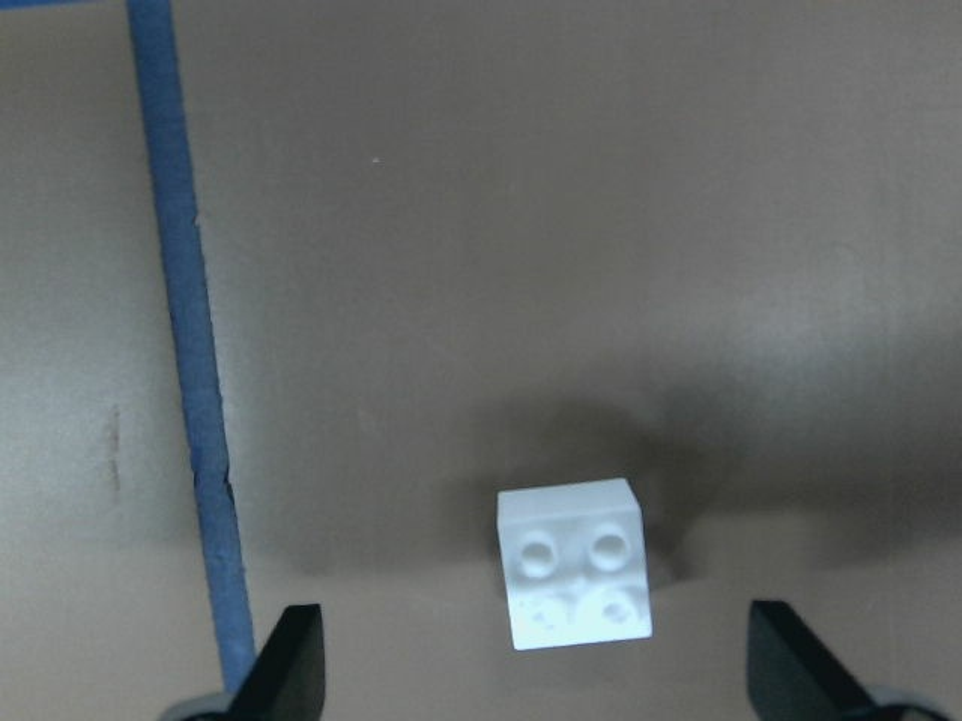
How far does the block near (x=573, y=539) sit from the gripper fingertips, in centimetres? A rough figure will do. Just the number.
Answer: 2
